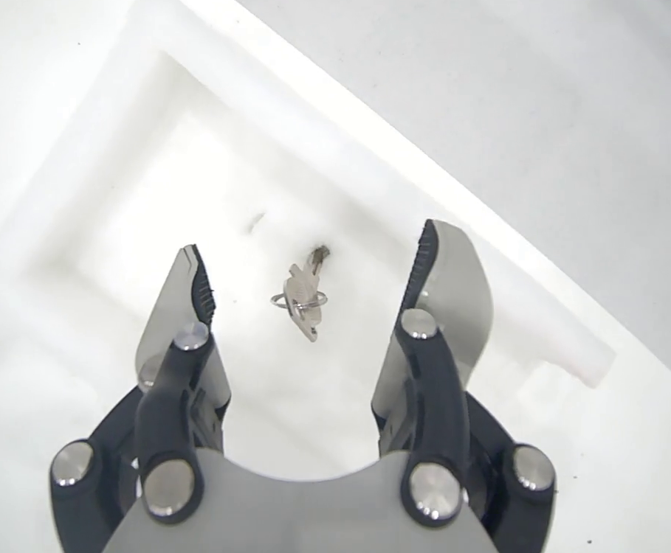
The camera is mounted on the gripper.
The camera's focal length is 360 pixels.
lens-to-point (618, 289) distance = 33.9 inches.
point (398, 219)/point (15, 122) farther from lens = Point (15, 122).
distance point (398, 219) to point (258, 222) = 2.8 inches.
point (348, 366) distance from lens = 7.6 inches.
